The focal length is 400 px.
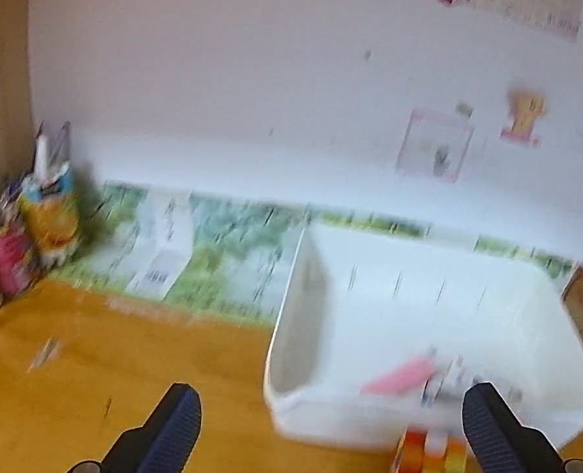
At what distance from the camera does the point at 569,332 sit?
34.5 centimetres

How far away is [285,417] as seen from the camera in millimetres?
303

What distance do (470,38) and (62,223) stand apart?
54.1 cm

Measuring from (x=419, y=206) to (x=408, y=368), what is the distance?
0.619 ft

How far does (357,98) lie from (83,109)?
35.9cm

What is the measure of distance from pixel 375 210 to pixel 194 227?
240mm

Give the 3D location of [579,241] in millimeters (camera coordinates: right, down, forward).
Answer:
(371, -4, 421)

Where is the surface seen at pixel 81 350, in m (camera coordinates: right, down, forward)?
(-0.238, 0.119, 0.390)

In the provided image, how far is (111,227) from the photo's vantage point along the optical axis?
562 mm

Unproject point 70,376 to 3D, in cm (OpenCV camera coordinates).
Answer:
(-23.8, 13.9, 35.8)

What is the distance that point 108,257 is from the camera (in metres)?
0.537

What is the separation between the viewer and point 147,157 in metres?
0.493

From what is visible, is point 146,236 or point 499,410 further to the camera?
point 146,236

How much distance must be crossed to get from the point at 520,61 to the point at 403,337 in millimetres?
343

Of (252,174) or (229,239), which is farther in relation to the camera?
(229,239)

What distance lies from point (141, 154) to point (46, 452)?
0.369 m

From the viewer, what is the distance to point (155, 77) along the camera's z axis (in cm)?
43.7

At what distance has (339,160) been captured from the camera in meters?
0.448

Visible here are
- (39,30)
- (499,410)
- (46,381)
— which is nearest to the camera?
(499,410)

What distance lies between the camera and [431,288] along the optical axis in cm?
49.1

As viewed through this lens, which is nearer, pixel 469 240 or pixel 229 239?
pixel 469 240

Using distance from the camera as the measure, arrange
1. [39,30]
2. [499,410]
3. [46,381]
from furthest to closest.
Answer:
[39,30], [46,381], [499,410]

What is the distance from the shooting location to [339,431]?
11.99 inches
